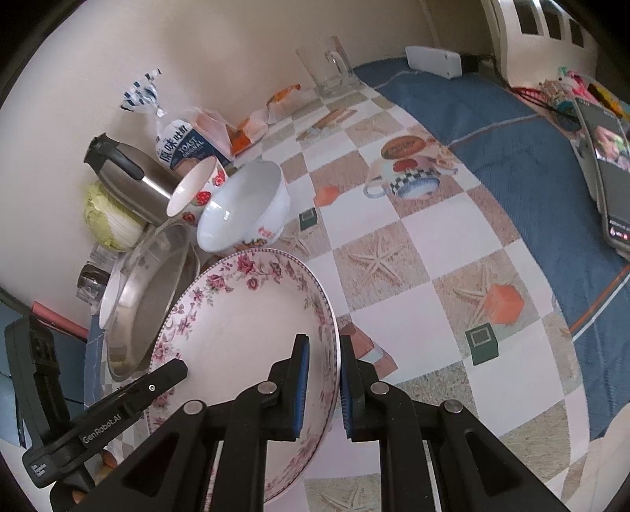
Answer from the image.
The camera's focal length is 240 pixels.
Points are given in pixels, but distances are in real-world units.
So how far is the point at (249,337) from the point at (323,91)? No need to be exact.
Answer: 45 centimeters
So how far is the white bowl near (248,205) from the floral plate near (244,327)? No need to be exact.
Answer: 15 centimeters
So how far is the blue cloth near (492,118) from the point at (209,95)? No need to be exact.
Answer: 55 centimeters
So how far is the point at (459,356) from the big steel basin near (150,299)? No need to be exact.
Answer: 38 centimeters
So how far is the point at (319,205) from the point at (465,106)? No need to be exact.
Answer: 24 centimeters
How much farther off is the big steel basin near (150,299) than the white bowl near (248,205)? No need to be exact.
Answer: 4 centimeters
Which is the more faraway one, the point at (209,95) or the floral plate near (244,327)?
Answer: the point at (209,95)
